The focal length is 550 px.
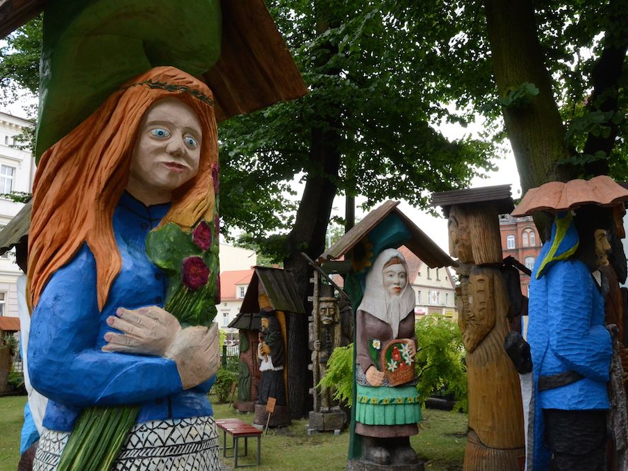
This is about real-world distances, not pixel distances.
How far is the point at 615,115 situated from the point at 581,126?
457mm

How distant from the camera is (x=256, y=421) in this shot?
10.4 m

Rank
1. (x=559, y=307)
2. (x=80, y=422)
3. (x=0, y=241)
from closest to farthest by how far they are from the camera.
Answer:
(x=80, y=422), (x=559, y=307), (x=0, y=241)

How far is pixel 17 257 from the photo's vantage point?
4.81m

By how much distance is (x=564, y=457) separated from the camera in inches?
144

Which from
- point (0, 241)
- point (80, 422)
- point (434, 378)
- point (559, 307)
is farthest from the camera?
point (434, 378)

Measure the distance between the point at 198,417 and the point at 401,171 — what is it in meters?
10.6

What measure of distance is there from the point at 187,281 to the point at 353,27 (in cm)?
661

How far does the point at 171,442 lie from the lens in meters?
2.09

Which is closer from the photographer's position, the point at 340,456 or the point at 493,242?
the point at 493,242

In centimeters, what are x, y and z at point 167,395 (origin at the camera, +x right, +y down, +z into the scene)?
(-56, 61, 209)

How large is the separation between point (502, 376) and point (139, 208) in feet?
14.2

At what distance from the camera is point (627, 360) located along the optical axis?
4.23 m

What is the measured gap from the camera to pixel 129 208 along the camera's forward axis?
7.68 ft

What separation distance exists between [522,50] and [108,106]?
5.39 metres

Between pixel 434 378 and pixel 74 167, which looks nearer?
pixel 74 167

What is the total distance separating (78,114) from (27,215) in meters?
3.03

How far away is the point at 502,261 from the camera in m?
5.82

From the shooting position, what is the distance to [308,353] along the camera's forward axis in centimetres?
1146

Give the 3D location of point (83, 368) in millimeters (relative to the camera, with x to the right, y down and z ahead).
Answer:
(-814, 471, 1941)

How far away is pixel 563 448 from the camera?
3.68 m

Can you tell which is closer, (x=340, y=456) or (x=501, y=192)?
(x=501, y=192)

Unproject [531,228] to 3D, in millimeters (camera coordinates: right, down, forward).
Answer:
(13733, -459, 34347)
